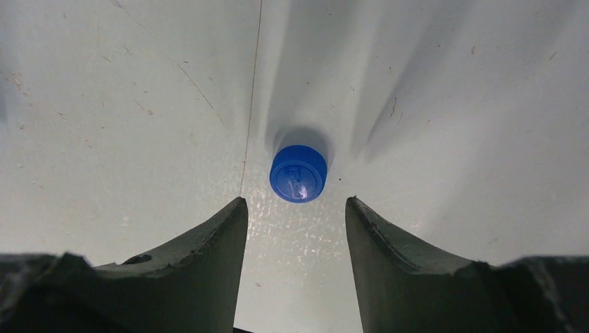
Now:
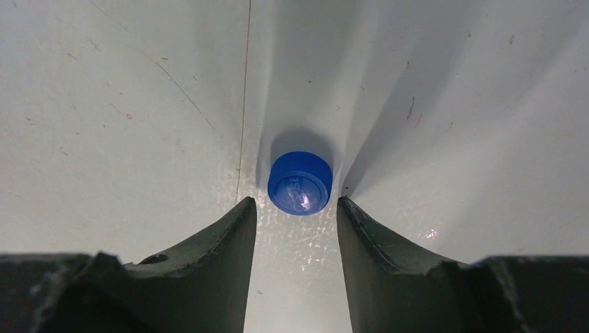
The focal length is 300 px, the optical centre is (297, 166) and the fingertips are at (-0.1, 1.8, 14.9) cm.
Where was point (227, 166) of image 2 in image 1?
[234, 158]
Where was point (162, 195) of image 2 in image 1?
[174, 186]
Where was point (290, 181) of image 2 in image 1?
[290, 170]
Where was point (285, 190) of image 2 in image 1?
[285, 177]
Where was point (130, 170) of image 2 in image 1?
[146, 162]
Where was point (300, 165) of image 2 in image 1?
[299, 156]
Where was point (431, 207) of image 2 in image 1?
[415, 198]
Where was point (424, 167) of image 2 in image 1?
[406, 160]
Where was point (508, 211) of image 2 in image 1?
[482, 202]
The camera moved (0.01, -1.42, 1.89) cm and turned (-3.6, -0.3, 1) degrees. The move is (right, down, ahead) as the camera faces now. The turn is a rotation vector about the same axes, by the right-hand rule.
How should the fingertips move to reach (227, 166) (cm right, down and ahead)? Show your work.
Match in image 1: (234, 158)
Lens distortion: small
Corrected for the turn = (234, 158) rotated by (3.6, 0.3, -1) degrees = (235, 140)
Disparity in y = 140 − 166 = -26 px
Pixels from centre = 140 − 166 = -26 px
Depth = (focal length × move down − pixels from centre × move ahead) / disparity = (300 × (-1.42) − (-26) × 1.89) / (-26) = (-426 − (-49.14)) / (-26) = -376.86 / (-26) = 14.5 cm
Right of the camera = (x − centre x) × depth / focal length = (227 − 297) × 14.5 / 300 = -3.4 cm
Down from the camera = (y − centre y) × depth / focal length = (166 − 166) × 14.5 / 300 = 0.0 cm
From the fingertips = (right, down, depth) − fingertips = (-3.4, 0.0, 14.5) − (-0.1, 1.8, 14.9) = (-3.3, -1.8, -0.4) cm
Between the fingers? maybe
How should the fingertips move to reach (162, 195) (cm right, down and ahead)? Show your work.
Match in image 1: (174, 186)
Lens distortion: small
Corrected for the turn = (174, 186) rotated by (3.6, 0.3, -1) degrees = (176, 169)
Disparity in y = 169 − 195 = -26 px
Pixels from centre = 169 − 166 = 3 px
Depth = (focal length × move down − pixels from centre × move ahead) / disparity = (300 × (-1.42) − 3 × 1.89) / (-26) = (-426 − 5.67) / (-26) = -431.67 / (-26) = 16.6 cm
Right of the camera = (x − centre x) × depth / focal length = (162 − 297) × 16.6 / 300 = -7.5 cm
Down from the camera = (y − centre y) × depth / focal length = (195 − 166) × 16.6 / 300 = 1.6 cm
From the fingertips = (right, down, depth) − fingertips = (-7.5, 1.6, 16.6) − (-0.1, 1.8, 14.9) = (-7.4, -0.2, 1.7) cm
Between the fingers? no
